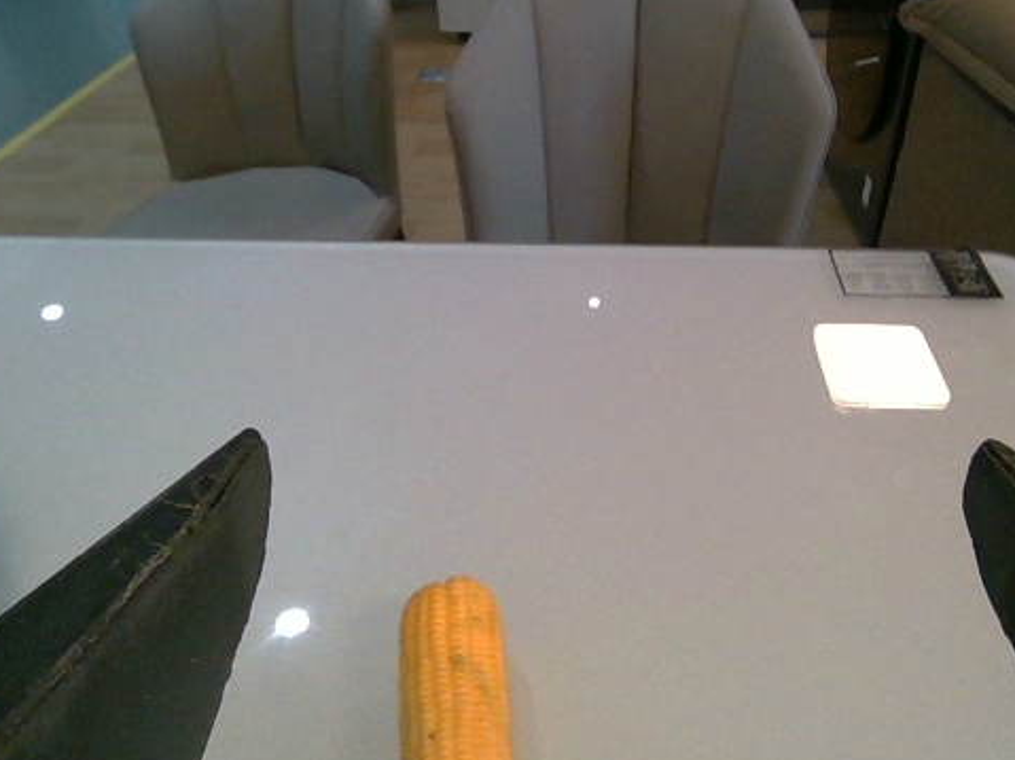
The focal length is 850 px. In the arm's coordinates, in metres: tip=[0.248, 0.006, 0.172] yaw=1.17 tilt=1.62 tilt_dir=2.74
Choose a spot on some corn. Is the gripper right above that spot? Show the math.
Corn: pixel (452, 674)
Where the gripper would land: below the image
Error right in the image ≈ -0.061 m
Error up in the image ≈ 0.180 m
Image right, in the arm's axes = (cos(yaw), sin(yaw)) = (cos(1.17), sin(1.17)) = (0.390, 0.921)
Image up, in the arm's axes = (-sin(yaw), cos(yaw)) = (-0.921, 0.390)
Move = error right × image right + error up × image up = -0.061 × (0.390, 0.921) + 0.180 × (-0.921, 0.390) = (-0.190, 0.014) m
Goal = tip + move = (0.248, 0.006) + (-0.190, 0.014) = (0.058, 0.020) m
Distance to move = √((-0.190)² + 0.014²) = 0.191 m
Lined up (within 0.02 m)? 0.191 ≥ 0.02, so no
